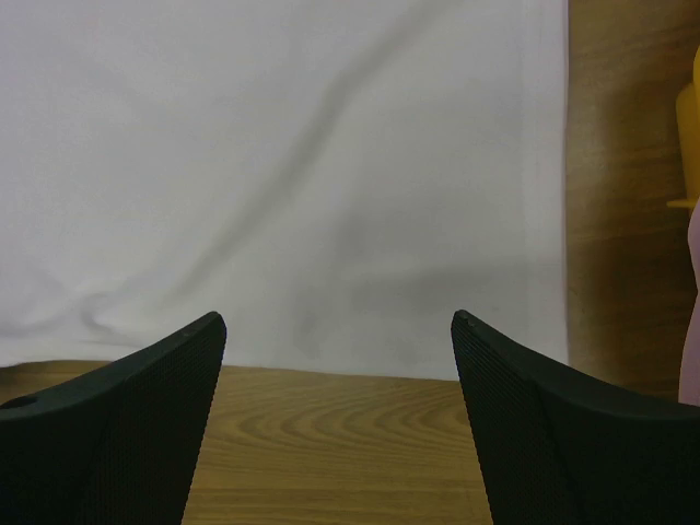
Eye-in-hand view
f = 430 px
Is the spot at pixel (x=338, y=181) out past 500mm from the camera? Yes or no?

No

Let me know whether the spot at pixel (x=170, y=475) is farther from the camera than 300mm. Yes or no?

No

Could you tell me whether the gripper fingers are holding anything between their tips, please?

No, there is nothing held between the tips of the gripper fingers.

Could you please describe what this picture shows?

A white cloth with a few soft creases lies on a brown wood-grain surface, with two dark gripper fingers at the bottom and parts of yellow and pink objects at the right edge.

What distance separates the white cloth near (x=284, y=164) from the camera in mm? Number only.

240

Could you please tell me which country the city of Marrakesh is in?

Morocco

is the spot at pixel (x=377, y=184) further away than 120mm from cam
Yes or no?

Yes

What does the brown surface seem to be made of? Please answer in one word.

Wood

